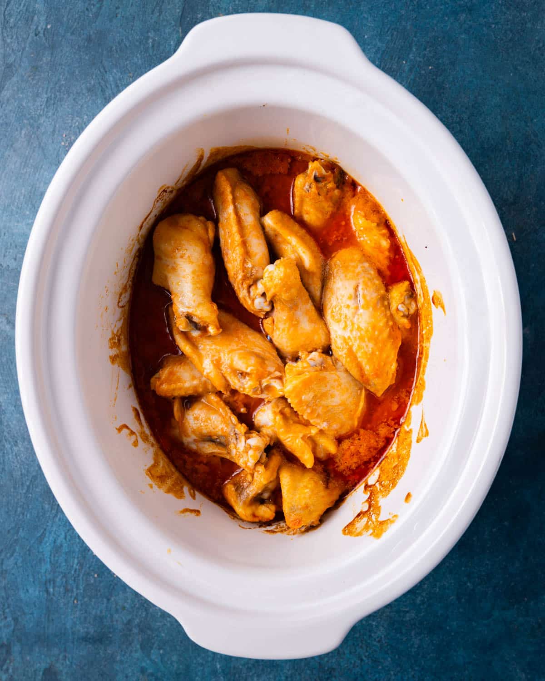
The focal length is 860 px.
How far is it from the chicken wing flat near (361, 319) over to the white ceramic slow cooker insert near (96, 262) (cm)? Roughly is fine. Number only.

15

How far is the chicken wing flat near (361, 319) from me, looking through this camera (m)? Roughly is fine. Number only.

0.49

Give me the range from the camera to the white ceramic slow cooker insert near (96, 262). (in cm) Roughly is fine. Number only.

45

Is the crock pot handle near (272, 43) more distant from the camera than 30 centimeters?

yes

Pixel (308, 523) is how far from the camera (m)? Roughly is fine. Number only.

0.50

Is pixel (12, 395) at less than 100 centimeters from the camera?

yes

